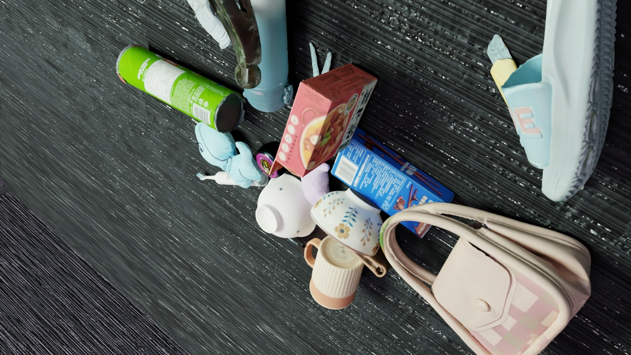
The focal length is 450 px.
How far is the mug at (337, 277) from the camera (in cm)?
77.4
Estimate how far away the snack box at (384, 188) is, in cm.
60.5
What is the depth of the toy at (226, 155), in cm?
79.5
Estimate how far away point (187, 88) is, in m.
0.708
